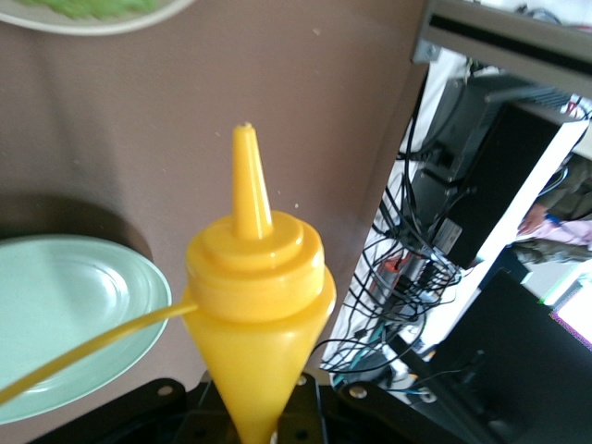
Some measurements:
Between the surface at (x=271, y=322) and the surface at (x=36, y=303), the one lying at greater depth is the surface at (x=36, y=303).
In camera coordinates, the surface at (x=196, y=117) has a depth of 0.272 m.
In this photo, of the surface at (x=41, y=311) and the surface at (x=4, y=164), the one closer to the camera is the surface at (x=4, y=164).
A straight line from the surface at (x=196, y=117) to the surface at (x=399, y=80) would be 0.227 m long.
